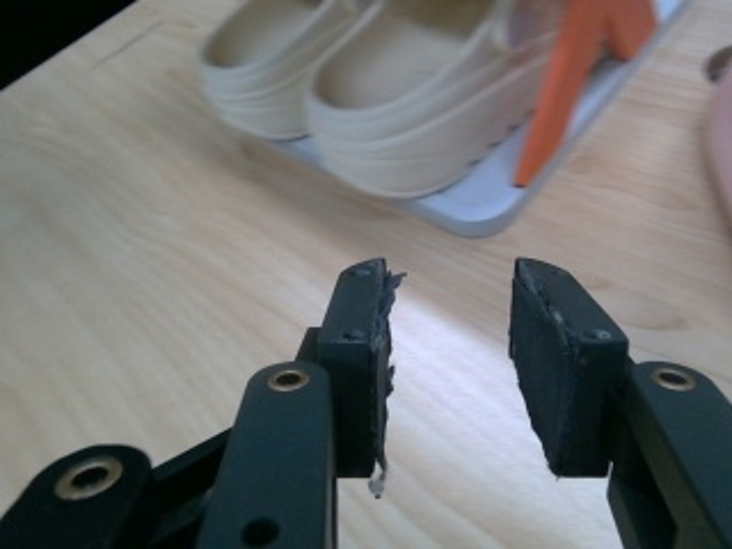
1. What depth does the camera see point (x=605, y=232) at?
Maybe 22.2 cm.
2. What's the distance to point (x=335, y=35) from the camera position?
Around 28.0 cm.
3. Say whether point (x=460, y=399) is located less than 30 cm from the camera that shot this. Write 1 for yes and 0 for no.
1
